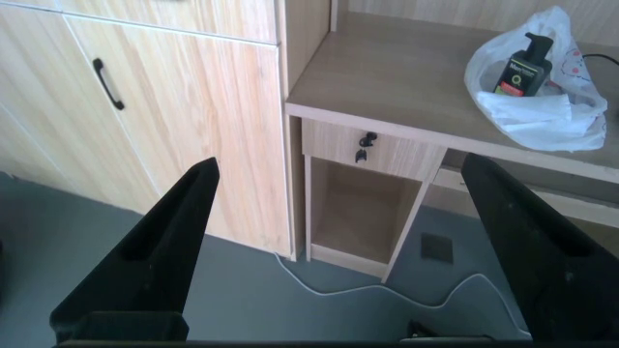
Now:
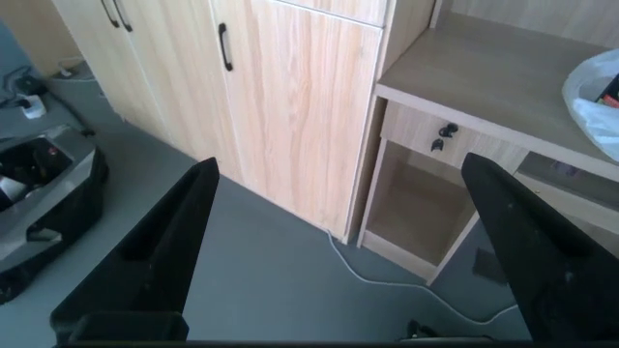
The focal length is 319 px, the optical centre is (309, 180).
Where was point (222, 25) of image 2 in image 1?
[98, 61]
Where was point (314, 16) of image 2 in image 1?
[201, 41]
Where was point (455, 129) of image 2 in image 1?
[374, 137]
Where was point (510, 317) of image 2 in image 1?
[461, 296]
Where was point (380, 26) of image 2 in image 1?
[274, 44]
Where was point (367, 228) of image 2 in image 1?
[312, 242]
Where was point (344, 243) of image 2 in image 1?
[293, 260]
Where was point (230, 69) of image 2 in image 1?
[121, 107]
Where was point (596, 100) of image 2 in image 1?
[495, 88]
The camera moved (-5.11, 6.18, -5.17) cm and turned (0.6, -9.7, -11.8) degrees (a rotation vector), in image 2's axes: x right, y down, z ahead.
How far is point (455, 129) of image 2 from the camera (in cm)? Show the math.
Match in image 1: (374, 137)
Lens distortion: small
Corrected for the turn = (374, 137) rotated by (-0.6, 9.7, 11.8) degrees = (440, 159)
Parallax in y = 159 - 129 = 30 px
Pixels from centre = 159 - 180 = -21 px
Depth = (focal length · move down - pixels from centre · move ahead) / parallax = (319 · 6.18 - (-21) · (-5.17)) / 30 = (1971.42 - 108.57) / 30 = 1862.85 / 30 = 62.1 cm
